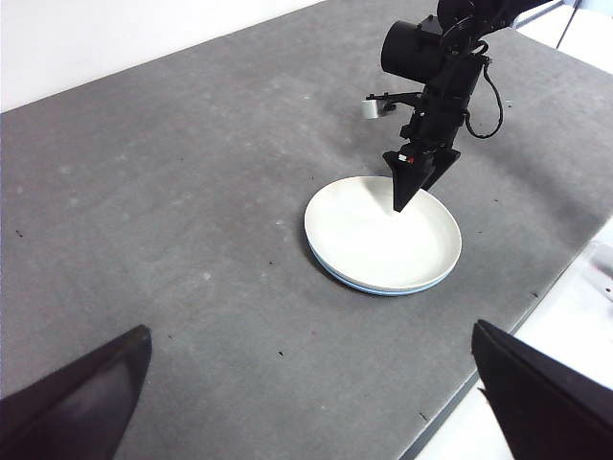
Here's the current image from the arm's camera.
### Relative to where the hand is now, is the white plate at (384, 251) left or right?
right

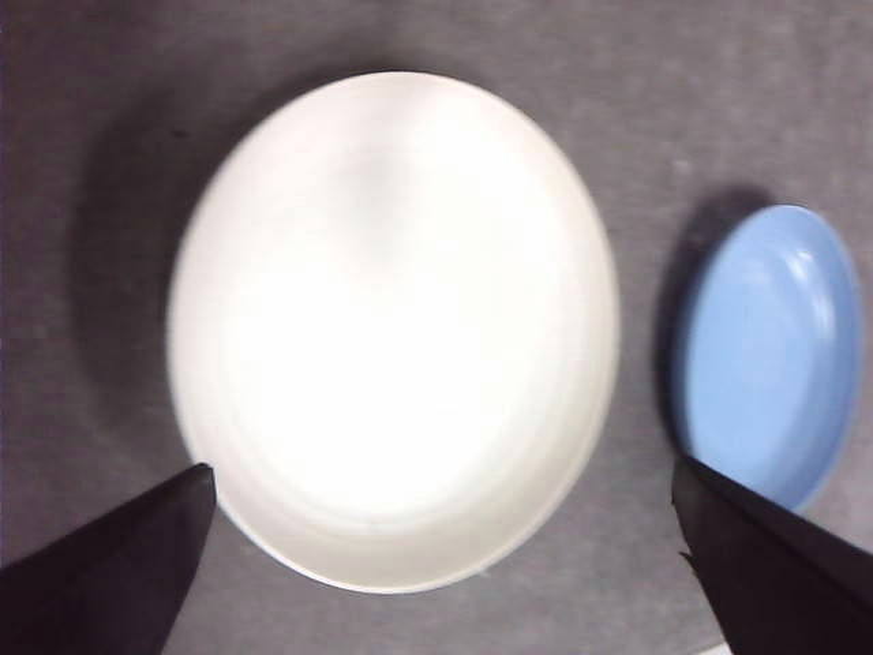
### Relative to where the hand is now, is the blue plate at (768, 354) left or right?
right

